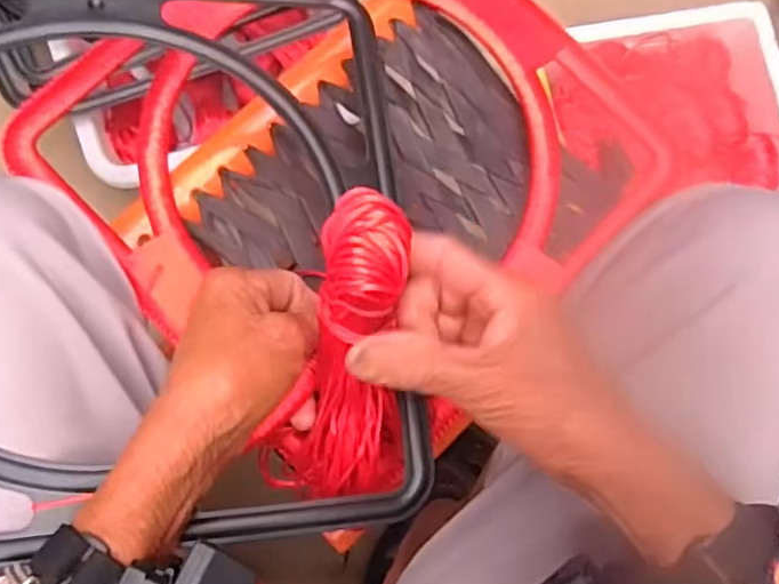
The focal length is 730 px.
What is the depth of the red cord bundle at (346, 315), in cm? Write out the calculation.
Edges: (340, 196), (330, 498)
Physical span ≈ 14.5 cm
Span in the image = sqrt((340 - 330)^2 + (498 - 196)^2) = 302 px
Depth = focal length * physical span / span in the image = 730 * 14.5 / 302 = 35.0 cm
